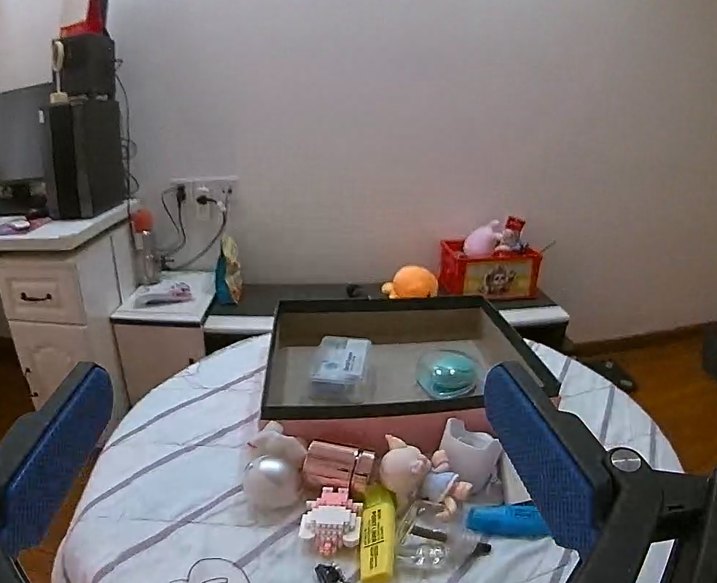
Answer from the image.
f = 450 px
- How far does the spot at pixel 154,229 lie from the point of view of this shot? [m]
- 1.50 m
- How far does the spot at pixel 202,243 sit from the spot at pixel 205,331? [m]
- 0.40 m
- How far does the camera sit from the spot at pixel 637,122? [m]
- 1.57 m
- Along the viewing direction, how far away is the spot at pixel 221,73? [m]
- 1.35 m
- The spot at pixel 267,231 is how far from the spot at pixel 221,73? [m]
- 0.58 m
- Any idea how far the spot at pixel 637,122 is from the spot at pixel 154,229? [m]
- 2.03 m
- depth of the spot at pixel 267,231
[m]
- 1.57 m
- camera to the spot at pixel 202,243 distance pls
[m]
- 1.54 m
